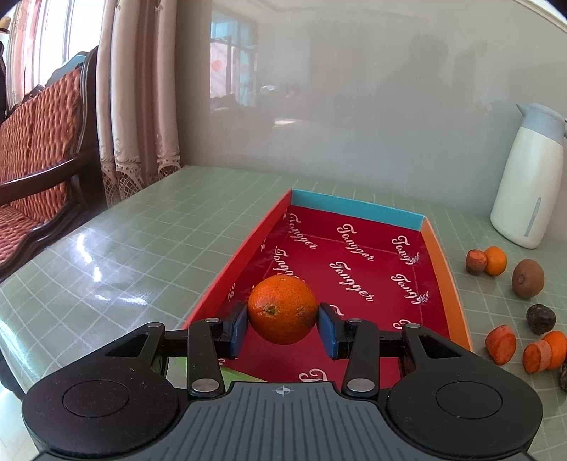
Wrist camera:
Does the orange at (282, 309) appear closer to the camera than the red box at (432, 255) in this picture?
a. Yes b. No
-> a.
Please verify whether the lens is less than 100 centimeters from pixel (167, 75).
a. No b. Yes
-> b.
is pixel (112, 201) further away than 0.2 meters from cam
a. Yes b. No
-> a.
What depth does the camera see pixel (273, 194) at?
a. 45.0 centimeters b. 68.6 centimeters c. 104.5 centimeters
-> a.
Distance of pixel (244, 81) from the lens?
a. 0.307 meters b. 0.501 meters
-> b.
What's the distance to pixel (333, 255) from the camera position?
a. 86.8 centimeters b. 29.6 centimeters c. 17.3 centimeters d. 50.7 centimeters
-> b.
